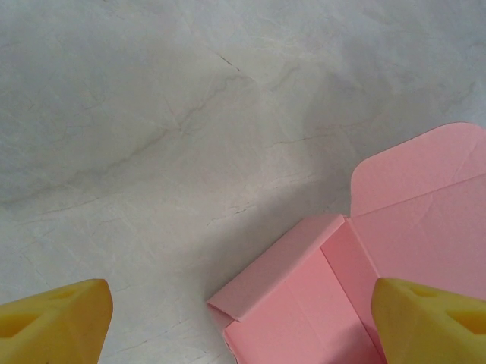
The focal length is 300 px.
<question>Should the TCP slide left or right to align with the paper box @ (296,307)?</question>
<answer>right</answer>
<question>how far in front of the tool tip is the paper box @ (296,307), along the approach
Report lengths in meters.</question>
<answer>0.092</answer>
